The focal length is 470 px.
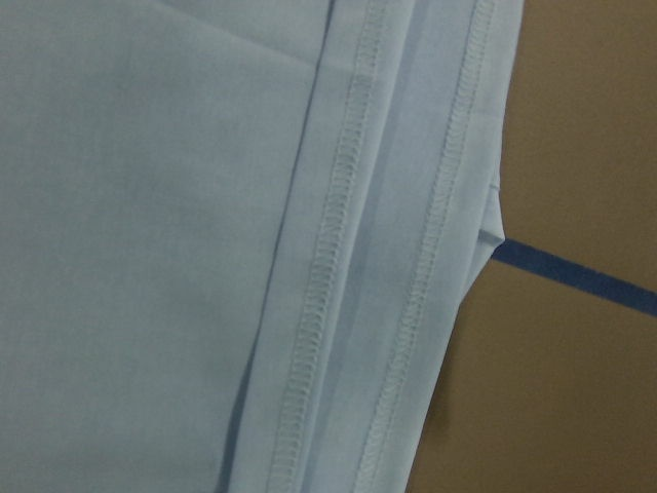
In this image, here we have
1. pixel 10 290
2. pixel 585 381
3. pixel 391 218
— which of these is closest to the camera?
pixel 10 290

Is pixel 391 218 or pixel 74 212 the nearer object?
pixel 74 212

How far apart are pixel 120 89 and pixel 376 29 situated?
88mm

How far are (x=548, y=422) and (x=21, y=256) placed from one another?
0.191m

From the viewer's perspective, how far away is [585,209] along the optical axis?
19.3cm

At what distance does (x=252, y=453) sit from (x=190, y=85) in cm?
11.7

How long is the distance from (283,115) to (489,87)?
0.263 ft

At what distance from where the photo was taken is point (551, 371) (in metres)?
0.186

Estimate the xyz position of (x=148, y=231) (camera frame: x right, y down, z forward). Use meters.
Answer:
(-0.055, -0.004, 0.143)

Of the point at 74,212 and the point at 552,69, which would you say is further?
the point at 552,69

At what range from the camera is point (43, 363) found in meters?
0.134

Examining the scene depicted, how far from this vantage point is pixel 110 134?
0.464 ft

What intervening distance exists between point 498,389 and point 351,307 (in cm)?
6.7

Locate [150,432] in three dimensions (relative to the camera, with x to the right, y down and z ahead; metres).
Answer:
(-0.054, 0.056, 0.142)

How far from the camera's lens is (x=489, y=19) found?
180 mm

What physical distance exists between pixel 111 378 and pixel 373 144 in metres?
0.111

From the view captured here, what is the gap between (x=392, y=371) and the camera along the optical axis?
16.5 centimetres

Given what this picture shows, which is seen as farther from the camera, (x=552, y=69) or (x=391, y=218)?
(x=552, y=69)

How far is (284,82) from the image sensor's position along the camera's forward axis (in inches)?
6.20

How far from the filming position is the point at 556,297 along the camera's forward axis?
0.187 m

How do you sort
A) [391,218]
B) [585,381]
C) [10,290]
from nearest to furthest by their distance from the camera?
[10,290] → [391,218] → [585,381]

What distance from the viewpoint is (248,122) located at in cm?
15.3

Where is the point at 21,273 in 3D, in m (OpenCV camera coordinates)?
(-0.087, 0.008, 0.133)
